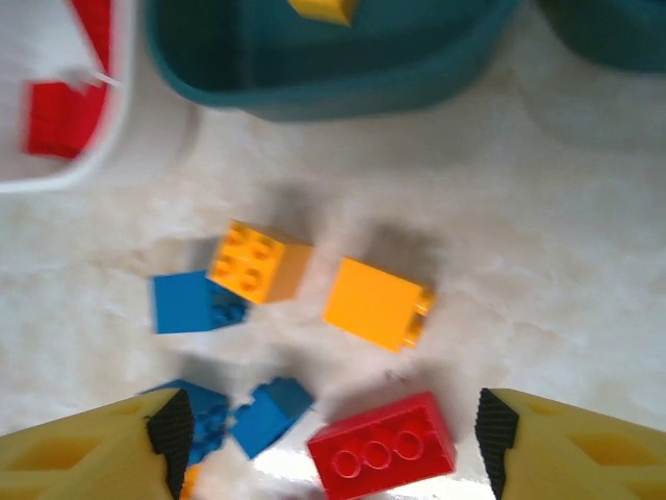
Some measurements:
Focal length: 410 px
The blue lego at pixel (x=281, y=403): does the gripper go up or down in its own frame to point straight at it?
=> down
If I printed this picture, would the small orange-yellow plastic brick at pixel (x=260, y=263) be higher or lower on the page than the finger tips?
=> higher
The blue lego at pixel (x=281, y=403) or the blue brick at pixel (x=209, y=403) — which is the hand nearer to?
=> blue lego
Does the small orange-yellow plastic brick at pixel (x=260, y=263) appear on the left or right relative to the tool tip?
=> left
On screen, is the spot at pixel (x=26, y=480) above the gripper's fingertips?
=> no
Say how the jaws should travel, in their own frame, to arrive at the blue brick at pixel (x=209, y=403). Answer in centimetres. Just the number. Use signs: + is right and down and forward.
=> -6.9, 10.2, 10.1
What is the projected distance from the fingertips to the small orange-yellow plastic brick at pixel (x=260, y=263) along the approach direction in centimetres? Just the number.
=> 10.3
